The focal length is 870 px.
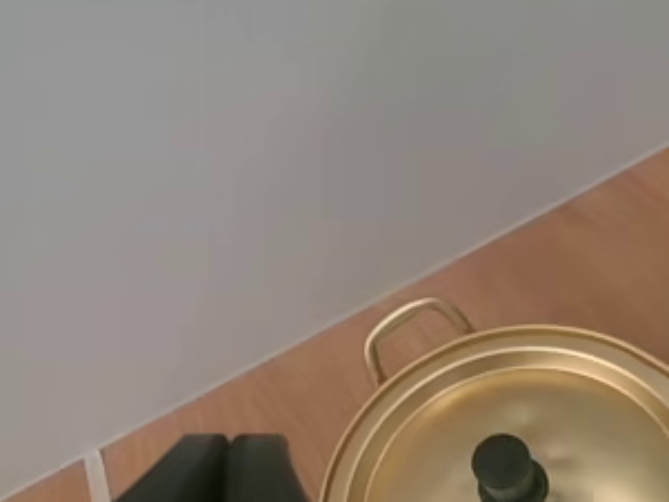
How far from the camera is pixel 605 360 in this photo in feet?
1.235

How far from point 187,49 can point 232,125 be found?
48mm

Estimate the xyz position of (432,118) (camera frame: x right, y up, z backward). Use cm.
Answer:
(5.4, 7.3, -47.9)

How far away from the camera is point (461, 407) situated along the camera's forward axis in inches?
15.40

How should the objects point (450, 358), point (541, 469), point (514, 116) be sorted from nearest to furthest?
point (541, 469), point (450, 358), point (514, 116)

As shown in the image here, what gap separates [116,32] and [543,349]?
24.1 cm

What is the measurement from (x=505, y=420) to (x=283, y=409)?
0.177 m

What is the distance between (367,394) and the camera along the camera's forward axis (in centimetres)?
50.3

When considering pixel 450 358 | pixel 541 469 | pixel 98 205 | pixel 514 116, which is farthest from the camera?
pixel 514 116

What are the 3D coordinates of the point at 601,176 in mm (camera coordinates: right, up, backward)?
(168, 47, -547)

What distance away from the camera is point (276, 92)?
1.436 feet

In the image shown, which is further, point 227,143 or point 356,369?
point 356,369

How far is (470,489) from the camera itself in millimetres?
355

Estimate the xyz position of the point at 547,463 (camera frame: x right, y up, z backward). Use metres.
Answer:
(0.086, -0.086, -0.351)

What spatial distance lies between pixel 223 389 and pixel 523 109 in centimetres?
25.0

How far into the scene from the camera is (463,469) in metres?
0.364

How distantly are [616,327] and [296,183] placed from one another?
19.2cm

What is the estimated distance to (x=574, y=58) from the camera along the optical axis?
1.591ft

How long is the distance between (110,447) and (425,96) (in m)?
0.293

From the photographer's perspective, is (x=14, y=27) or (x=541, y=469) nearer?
(x=541, y=469)

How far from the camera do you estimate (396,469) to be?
383 mm

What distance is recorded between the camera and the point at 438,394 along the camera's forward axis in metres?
0.402
